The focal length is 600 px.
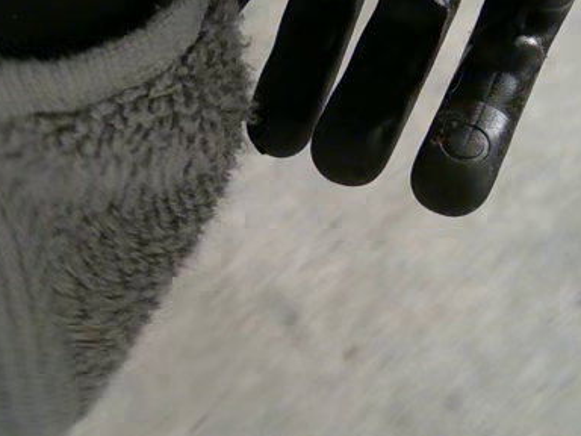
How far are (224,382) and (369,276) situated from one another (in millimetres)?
169

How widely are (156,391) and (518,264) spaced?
375 mm

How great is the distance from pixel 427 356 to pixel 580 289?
0.18 metres

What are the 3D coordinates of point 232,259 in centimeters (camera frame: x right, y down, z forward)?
(-5.4, 3.8, 55.7)

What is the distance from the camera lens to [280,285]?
0.56 metres

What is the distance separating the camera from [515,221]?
0.63 meters

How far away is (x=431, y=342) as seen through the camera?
0.58m

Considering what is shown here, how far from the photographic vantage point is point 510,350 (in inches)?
23.22

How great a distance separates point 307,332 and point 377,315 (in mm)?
70

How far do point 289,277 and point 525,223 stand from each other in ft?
0.85

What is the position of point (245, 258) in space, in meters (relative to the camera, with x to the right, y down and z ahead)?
(-0.042, 0.037, 0.560)

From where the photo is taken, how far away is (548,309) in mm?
610

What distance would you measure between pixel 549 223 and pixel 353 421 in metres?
0.29

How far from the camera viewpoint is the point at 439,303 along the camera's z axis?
58.8 cm

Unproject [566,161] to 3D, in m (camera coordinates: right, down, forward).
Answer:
(0.301, -0.062, 0.660)

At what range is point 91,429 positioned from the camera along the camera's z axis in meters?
0.49

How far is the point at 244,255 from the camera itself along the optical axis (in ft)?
1.84

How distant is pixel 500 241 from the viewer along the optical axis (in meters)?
0.62
